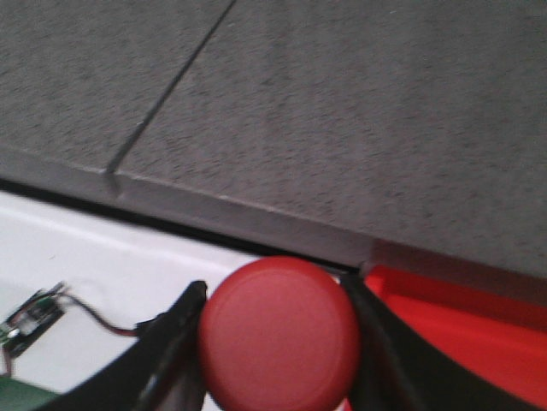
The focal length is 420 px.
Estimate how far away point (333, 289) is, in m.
0.096
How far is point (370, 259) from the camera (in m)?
0.340
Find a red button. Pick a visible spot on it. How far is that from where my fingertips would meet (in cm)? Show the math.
Where the fingertips would meet: at (281, 311), depth ≈ 11.7 cm
Red button: at (279, 342), depth ≈ 8.9 cm
Ahead = object depth - fingertip depth = 8.9 - 11.7 = -2.8 cm
Right of the fingertips ≈ -0.1 cm
Down from the fingertips ≈ -0.1 cm
Distance = √(ahead² + right² + down²) = √((-2.8)² + (-0.1)² + (-0.1)²) = 2.8 cm
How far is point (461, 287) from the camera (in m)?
0.344
